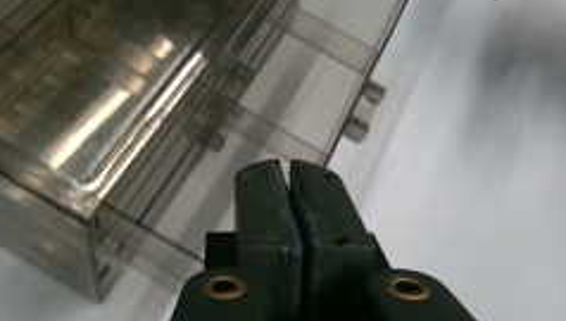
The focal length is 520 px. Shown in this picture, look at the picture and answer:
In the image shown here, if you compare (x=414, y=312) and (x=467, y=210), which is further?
(x=467, y=210)

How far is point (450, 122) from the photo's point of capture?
0.38m

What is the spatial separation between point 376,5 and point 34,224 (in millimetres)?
232

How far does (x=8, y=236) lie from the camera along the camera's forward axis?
229 mm

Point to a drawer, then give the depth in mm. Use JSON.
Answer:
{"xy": [329, 29], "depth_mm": 262}

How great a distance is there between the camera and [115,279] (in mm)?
253

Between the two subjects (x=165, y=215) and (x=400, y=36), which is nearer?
(x=165, y=215)

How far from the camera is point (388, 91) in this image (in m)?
0.38

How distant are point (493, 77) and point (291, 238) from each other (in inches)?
14.82

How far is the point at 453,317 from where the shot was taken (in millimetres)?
67

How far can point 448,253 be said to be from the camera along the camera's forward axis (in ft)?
1.06

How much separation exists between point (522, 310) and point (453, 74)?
177mm

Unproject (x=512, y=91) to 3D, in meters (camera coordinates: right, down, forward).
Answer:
(0.175, -0.053, 0.412)

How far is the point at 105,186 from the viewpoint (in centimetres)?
17.4

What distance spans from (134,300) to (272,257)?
200mm

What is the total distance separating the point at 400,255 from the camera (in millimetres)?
313

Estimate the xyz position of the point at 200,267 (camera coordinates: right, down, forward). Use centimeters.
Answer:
(-2.8, 3.6, 17.3)

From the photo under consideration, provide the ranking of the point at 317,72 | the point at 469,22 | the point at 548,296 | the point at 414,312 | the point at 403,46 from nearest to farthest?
the point at 414,312 → the point at 548,296 → the point at 317,72 → the point at 403,46 → the point at 469,22
